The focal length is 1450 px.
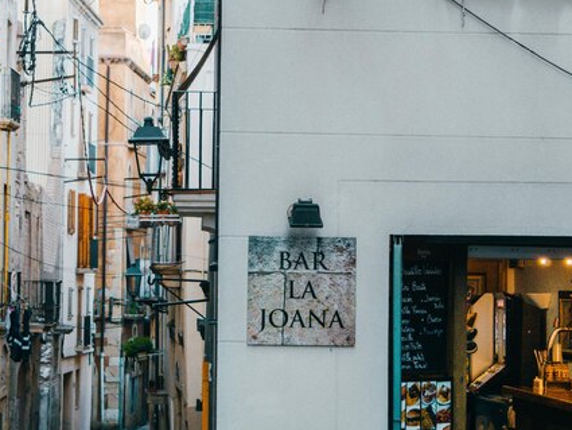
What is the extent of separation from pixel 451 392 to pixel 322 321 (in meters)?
1.59

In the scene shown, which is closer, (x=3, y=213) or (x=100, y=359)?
(x=3, y=213)

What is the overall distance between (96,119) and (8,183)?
23.6 m

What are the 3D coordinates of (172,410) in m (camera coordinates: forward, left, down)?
(33.52, 2.62, 4.52)

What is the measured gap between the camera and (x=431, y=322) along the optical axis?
11737 millimetres

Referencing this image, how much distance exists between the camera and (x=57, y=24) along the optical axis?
4867cm

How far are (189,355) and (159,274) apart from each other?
9.44 feet

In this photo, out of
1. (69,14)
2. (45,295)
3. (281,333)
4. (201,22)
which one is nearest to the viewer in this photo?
(281,333)

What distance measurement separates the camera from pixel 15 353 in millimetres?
34126

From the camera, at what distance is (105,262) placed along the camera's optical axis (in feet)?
207

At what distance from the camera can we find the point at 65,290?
162ft

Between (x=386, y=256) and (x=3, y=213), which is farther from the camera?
(x=3, y=213)

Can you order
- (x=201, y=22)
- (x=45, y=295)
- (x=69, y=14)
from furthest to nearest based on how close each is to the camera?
1. (x=69, y=14)
2. (x=45, y=295)
3. (x=201, y=22)

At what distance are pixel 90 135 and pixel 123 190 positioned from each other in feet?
38.8

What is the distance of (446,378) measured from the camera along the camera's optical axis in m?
11.7

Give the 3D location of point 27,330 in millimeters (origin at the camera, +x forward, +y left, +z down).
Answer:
(36309, 6502, 2914)

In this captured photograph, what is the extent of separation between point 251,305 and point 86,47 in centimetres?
4632

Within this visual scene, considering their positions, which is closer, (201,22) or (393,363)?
(393,363)

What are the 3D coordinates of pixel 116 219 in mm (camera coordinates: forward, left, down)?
(67010, 7861, 188)

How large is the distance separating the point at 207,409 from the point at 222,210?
204 inches

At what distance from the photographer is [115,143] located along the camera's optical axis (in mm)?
64367

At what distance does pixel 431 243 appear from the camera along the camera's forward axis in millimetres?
11089

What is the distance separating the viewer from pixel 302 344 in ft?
34.8
